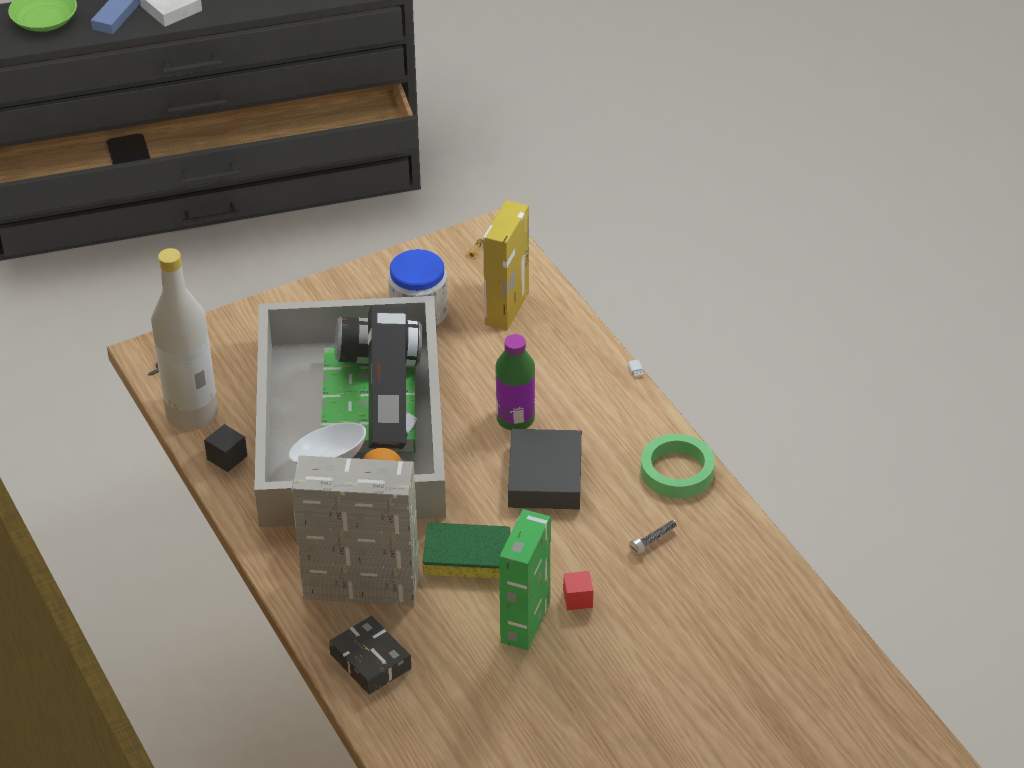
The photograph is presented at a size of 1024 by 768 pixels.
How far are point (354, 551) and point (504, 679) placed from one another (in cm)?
25.8

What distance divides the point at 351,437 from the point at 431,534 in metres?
0.207

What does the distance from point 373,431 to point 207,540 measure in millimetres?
889

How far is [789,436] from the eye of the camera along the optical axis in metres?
4.195

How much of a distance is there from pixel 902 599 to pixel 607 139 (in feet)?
4.430

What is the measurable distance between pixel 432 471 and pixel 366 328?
0.235 m

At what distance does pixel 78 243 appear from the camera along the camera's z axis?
4.565m

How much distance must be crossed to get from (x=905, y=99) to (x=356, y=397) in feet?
6.599

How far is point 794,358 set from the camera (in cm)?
434.4

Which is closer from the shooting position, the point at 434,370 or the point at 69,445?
the point at 434,370

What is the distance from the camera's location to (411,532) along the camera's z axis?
300.2 centimetres

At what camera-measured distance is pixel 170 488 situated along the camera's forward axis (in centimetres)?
411.0

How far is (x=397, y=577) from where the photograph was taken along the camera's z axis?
305.2cm

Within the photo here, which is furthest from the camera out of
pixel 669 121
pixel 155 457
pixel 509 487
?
pixel 669 121

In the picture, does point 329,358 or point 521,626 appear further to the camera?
point 329,358

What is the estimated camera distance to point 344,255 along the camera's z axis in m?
4.565

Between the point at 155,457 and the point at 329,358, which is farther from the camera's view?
the point at 155,457

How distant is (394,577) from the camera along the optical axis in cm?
305.3

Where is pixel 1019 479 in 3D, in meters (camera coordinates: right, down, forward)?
(0.907, 0.171, 4.114)

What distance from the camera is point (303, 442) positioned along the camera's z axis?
128.36 inches

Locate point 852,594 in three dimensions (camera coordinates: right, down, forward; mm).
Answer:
(580, 359, 3922)

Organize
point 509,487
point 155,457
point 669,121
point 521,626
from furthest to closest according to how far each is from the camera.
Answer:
point 669,121
point 155,457
point 509,487
point 521,626

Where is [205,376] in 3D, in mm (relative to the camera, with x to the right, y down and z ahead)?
(-436, -11, 3279)
